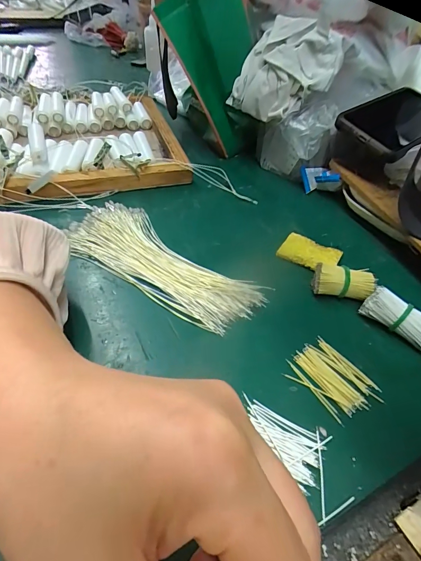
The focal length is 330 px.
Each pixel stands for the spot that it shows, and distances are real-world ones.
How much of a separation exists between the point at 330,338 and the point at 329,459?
88 mm

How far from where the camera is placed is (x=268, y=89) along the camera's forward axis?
375mm

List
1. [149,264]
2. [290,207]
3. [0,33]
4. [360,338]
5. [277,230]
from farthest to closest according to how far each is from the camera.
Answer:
1. [0,33]
2. [290,207]
3. [277,230]
4. [149,264]
5. [360,338]

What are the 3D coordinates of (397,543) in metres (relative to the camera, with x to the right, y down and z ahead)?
(0.088, 0.123, 0.161)

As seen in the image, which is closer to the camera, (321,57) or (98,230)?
(98,230)

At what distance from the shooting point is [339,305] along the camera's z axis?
281mm

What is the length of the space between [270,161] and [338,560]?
408 millimetres

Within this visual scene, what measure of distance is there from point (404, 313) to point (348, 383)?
0.072m

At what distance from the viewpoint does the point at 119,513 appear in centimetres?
8.6

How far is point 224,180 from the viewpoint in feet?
1.337

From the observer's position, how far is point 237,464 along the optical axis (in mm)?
90

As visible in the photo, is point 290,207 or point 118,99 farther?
point 118,99

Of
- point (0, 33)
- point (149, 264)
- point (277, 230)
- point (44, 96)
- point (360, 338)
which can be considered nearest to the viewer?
point (360, 338)

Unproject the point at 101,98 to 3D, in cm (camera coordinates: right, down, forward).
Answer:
(-18.3, -30.7, 55.1)

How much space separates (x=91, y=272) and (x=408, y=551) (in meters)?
0.276

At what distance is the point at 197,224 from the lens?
35.6cm

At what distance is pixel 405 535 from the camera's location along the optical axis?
16.1cm

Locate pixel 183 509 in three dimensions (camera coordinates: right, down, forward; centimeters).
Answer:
(-0.7, 5.8, 8.5)

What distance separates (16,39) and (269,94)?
43.77 inches

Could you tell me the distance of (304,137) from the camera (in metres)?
0.377

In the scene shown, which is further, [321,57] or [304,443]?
[321,57]

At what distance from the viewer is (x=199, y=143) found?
52.0 centimetres

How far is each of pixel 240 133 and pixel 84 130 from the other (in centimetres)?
23.9
